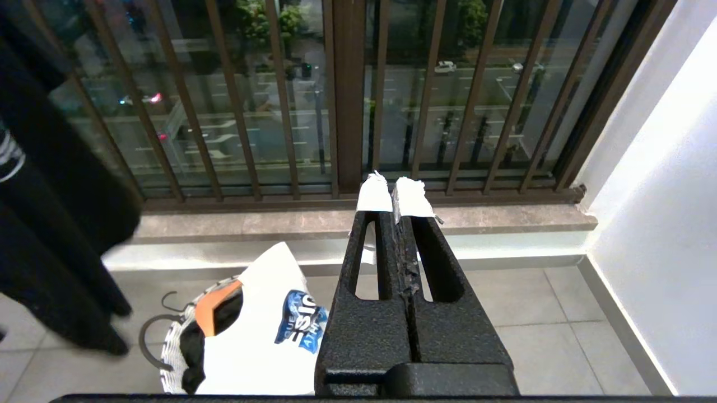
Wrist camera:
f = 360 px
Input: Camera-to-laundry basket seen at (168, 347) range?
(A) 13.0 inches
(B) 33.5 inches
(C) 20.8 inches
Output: (B)
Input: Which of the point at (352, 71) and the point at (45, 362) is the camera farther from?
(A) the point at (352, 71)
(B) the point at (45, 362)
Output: (B)
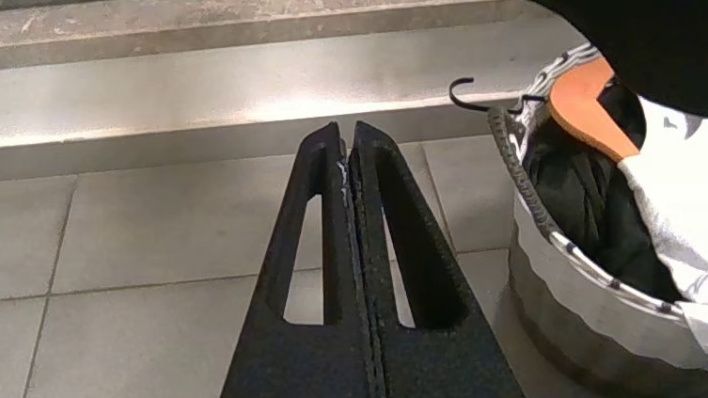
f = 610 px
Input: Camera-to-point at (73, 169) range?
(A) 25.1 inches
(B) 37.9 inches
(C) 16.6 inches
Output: (B)
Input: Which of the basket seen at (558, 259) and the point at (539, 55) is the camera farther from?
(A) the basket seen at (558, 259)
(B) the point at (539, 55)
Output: (B)
